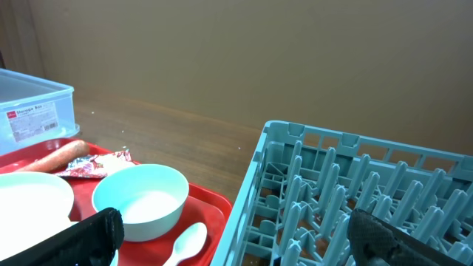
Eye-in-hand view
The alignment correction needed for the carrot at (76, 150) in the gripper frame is 279 millimetres to the left and 131 millimetres down.
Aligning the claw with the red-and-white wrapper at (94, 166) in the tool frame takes 240 millimetres to the left and 150 millimetres down.
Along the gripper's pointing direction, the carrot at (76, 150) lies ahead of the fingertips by 292 millimetres.
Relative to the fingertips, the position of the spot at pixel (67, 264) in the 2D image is lower.
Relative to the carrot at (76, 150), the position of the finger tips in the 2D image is lower.
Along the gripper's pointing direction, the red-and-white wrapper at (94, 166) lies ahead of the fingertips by 270 millimetres.
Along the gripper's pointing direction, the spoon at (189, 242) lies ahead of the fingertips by 137 millimetres.
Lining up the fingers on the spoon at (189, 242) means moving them 55 millimetres to the left and 173 millimetres down.
